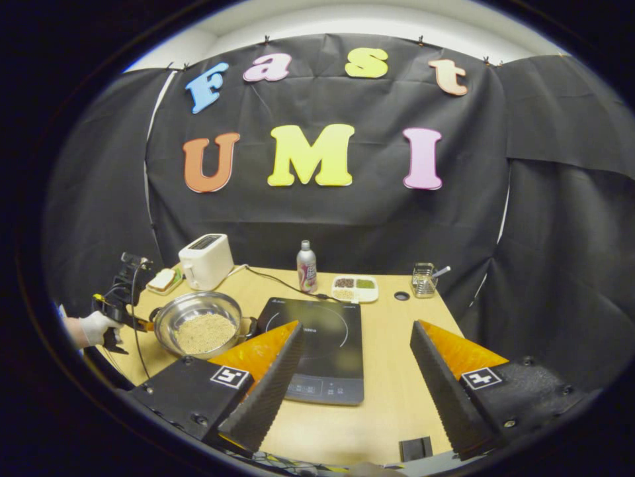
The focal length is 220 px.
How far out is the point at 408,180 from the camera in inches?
29.62

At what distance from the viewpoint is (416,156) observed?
718 millimetres

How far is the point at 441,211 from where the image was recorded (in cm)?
77.0

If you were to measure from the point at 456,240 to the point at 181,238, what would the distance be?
1349mm

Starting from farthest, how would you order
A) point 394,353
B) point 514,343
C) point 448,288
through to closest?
point 448,288
point 514,343
point 394,353

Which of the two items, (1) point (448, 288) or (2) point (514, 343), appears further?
(1) point (448, 288)

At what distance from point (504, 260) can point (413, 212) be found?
51.9cm

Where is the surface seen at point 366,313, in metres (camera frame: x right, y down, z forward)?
(0.136, 0.245, 0.571)

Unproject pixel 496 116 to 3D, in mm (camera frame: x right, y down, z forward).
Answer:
(792, -680, 565)

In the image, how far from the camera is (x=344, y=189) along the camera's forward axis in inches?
32.48

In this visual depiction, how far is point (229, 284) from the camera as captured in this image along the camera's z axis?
2.466 ft

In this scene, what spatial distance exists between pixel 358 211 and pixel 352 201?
5.0 cm

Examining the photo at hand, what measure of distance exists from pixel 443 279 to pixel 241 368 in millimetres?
1004

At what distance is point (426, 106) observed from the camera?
659 millimetres

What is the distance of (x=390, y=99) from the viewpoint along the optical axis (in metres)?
0.69

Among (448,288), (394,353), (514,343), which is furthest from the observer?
(448,288)

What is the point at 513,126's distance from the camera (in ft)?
1.70

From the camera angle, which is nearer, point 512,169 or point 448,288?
point 512,169

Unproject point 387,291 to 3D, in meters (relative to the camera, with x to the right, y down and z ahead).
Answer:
(0.232, 0.204, 0.675)

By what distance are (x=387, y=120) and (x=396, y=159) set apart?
207 mm

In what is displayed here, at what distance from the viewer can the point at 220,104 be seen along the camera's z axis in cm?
75.7

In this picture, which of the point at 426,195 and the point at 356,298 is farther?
the point at 426,195

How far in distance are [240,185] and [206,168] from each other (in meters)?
0.21
